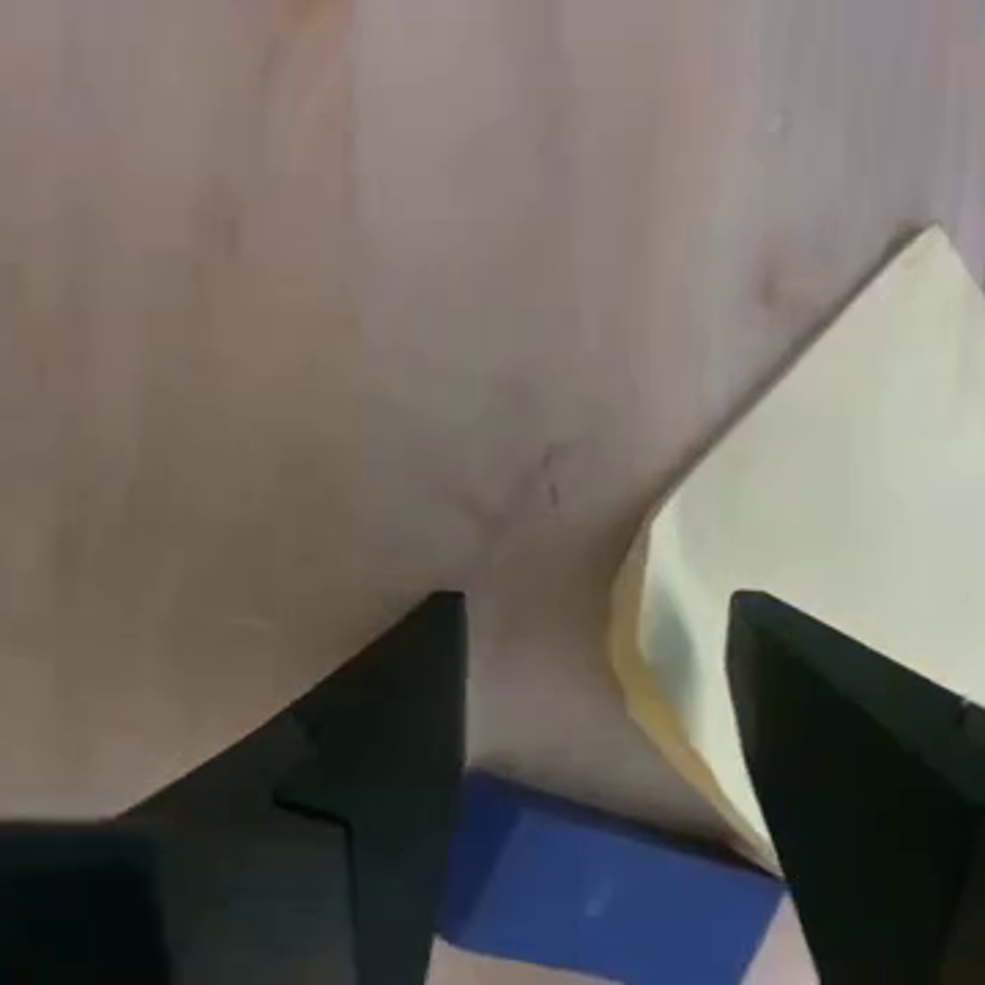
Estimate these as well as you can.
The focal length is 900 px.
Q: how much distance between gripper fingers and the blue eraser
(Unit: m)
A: 0.032
